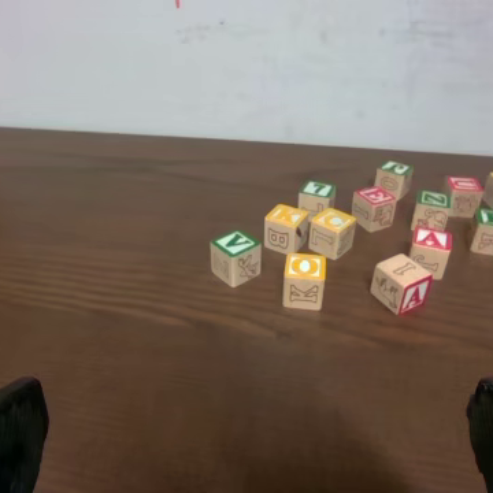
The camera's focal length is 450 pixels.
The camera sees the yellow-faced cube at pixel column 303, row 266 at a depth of 33 centimeters.
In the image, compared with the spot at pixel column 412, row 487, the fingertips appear higher.
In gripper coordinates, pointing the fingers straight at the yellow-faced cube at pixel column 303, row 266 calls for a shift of 4 centimeters to the right and 9 centimeters down.
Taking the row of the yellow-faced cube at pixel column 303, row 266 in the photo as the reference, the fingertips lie below it.
